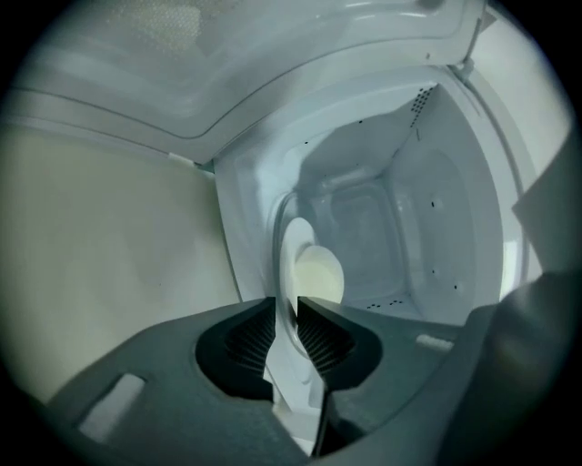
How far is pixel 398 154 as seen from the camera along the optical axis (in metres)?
0.157

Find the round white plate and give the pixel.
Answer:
(293, 248)

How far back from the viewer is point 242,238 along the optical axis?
0.366 feet

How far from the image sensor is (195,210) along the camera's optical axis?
4.43 inches

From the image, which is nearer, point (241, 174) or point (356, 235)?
point (241, 174)

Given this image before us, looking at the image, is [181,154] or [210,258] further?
[210,258]

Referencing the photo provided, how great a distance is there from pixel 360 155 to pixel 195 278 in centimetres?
26.3

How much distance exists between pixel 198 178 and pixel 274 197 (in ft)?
0.268

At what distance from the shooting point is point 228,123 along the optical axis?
77 millimetres

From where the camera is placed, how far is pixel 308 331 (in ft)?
0.272

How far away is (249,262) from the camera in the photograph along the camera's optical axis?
111mm

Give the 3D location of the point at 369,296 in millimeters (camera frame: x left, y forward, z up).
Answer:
(-198, 287, -159)

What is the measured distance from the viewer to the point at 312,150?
162mm

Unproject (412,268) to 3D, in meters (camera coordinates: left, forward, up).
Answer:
(-0.264, 0.227, -0.080)

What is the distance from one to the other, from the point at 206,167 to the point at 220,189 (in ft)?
0.095

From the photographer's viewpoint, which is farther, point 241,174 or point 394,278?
point 394,278

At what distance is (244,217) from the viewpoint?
11.0 centimetres

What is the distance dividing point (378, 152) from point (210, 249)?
0.843 ft
